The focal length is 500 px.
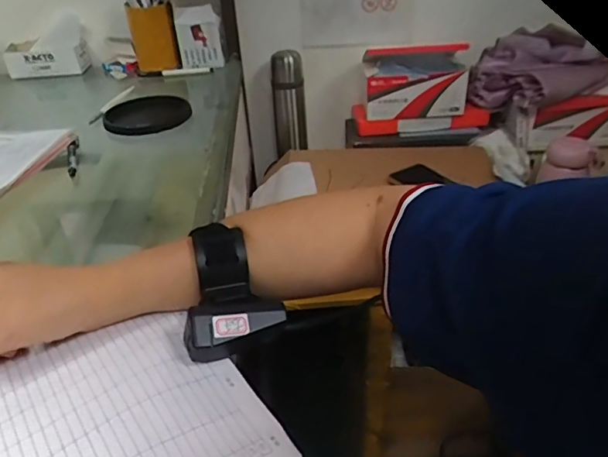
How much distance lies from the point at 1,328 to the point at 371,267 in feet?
0.802

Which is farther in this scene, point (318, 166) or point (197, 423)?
point (318, 166)

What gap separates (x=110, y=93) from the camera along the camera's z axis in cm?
101.6

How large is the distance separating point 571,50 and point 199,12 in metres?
0.695

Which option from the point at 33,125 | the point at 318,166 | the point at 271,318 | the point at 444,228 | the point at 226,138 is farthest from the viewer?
the point at 33,125

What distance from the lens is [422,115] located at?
0.996 m

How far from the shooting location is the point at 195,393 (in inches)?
12.64

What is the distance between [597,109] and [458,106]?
0.251 meters

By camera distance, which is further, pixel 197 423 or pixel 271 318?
pixel 271 318

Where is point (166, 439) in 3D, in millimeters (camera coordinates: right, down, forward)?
(-79, 121, 288)

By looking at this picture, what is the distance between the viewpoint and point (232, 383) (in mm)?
335

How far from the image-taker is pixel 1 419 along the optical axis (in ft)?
1.001

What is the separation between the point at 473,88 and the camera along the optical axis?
100.8 centimetres

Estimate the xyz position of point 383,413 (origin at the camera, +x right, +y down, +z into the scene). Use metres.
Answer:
(0.147, 0.342, 0.929)

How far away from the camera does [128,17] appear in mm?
872

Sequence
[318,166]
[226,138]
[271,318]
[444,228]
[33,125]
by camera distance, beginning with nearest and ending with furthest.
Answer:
[444,228]
[271,318]
[226,138]
[318,166]
[33,125]

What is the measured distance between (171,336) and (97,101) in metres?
0.777

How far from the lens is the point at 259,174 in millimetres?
1068

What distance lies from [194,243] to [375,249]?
0.423 feet

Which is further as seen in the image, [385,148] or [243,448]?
[385,148]

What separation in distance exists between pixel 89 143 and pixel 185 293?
0.768 m

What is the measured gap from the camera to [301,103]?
38.94 inches

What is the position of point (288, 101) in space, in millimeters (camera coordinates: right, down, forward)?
(-31, -247, 973)
